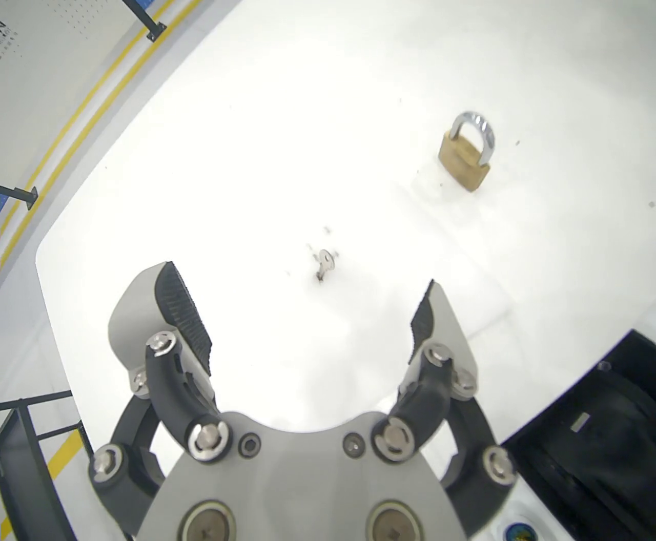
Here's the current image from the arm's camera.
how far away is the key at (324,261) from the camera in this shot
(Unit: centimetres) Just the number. 23.2
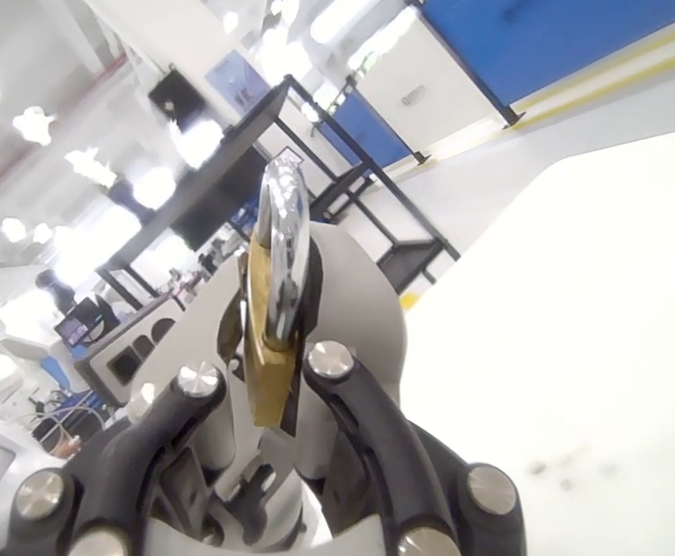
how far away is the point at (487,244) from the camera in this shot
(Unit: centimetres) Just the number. 65.0
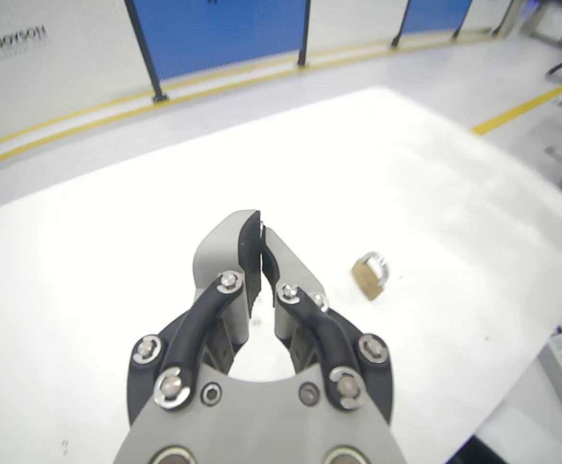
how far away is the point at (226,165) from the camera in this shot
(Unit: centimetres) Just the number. 42.8
